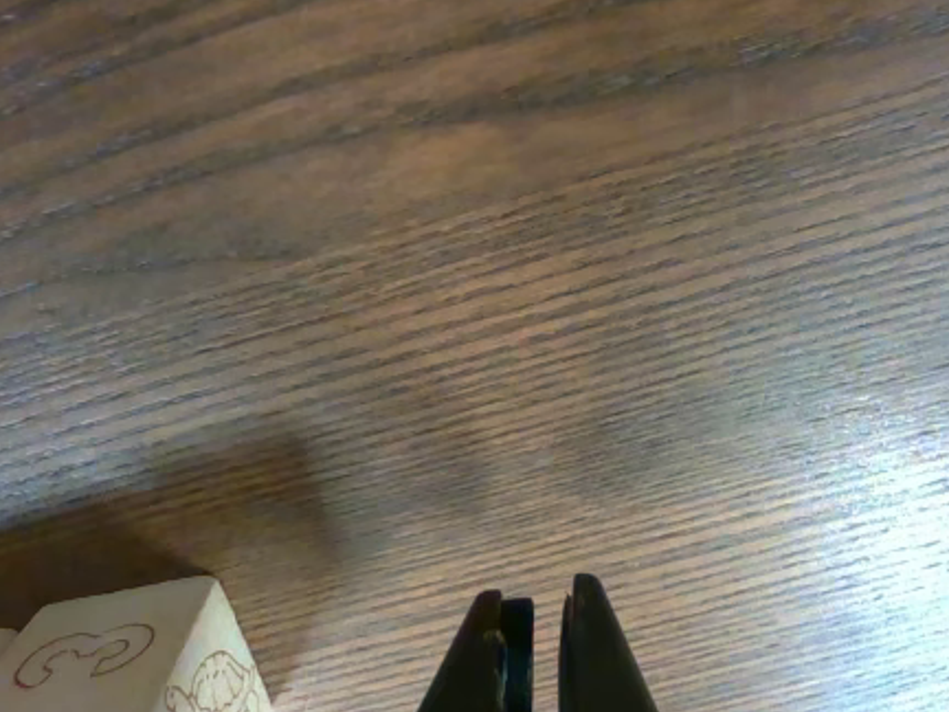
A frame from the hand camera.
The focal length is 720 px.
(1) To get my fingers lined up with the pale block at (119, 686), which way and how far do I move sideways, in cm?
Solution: 5.2 cm to the left
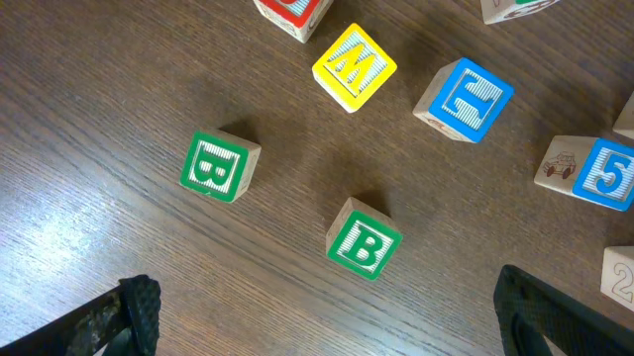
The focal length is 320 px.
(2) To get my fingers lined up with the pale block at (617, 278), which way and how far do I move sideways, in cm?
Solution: 17.6 cm to the right
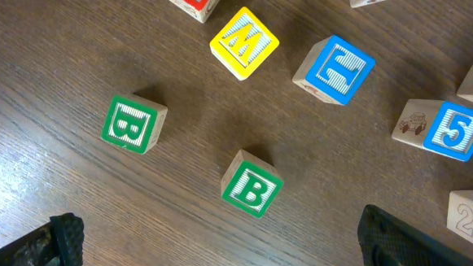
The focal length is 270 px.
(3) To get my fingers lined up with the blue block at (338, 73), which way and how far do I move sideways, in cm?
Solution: 7.3 cm to the right
